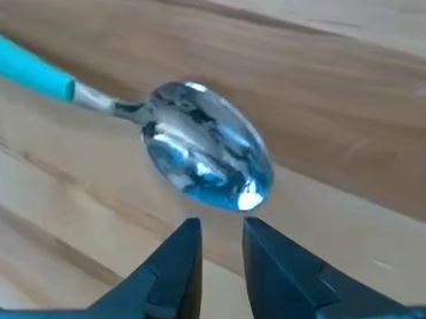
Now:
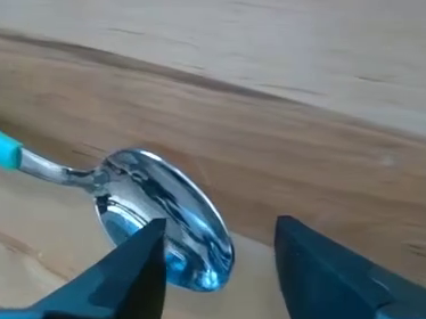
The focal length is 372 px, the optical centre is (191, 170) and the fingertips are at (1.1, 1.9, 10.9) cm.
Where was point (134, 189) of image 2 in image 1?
[181, 118]
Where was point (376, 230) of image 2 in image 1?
[405, 158]
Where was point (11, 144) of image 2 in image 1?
[65, 78]
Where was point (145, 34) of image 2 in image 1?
out of view
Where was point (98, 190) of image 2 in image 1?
[147, 120]
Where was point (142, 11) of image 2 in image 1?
out of view
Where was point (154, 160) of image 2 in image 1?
[201, 91]
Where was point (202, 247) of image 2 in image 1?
[242, 164]
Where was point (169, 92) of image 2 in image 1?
[216, 27]
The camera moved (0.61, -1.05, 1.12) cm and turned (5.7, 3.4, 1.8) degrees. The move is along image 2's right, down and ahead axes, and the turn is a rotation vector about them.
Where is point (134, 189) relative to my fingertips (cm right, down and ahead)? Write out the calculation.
Same point in image 1: (181, 118)
Lens distortion: small
Without the rotation = (181, 118) rotated by (-5.7, -3.4, -1.8) degrees = (158, 156)
Disparity in y = 156 - 189 = -33 px
Pixels from centre = 156 - 170 = -14 px
Depth = (focal length * move down - pixels from centre * move ahead) / disparity = (372 * (-1.05) - (-14) * 1.12) / (-33) = (-390.6 - (-15.68)) / (-33) = -374.92 / (-33) = 11.4 cm
Right of the camera = (x - centre x) * depth / focal length = (134 - 191) * 11.4 / 372 = -1.7 cm
Down from the camera = (y - centre y) * depth / focal length = (189 - 170) * 11.4 / 372 = 0.6 cm
From the fingertips = (right, down, depth) - fingertips = (-1.7, 0.6, 11.4) - (1.1, 1.9, 10.9) = (-2.8, -1.3, 0.5) cm
Is that point where the fingertips would close? maybe
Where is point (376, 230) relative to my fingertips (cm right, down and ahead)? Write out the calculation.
Same point in image 1: (405, 158)
Lens distortion: small
Without the rotation = (405, 158) rotated by (-5.7, -3.4, -1.8) degrees = (377, 189)
Disparity in y = 189 - 230 = -41 px
Pixels from centre = 189 - 170 = 19 px
Depth = (focal length * move down - pixels from centre * move ahead) / disparity = (372 * (-1.05) - 19 * 1.12) / (-41) = (-390.6 - 21.28) / (-41) = -411.88 / (-41) = 10.0 cm
Right of the camera = (x - centre x) * depth / focal length = (376 - 191) * 10.0 / 372 = 5.0 cm
Down from the camera = (y - centre y) * depth / focal length = (230 - 170) * 10.0 / 372 = 1.6 cm
From the fingertips = (right, down, depth) - fingertips = (5.0, 1.6, 10.0) - (1.1, 1.9, 10.9) = (3.9, -0.3, -0.9) cm
Is that point where the fingertips would close? maybe
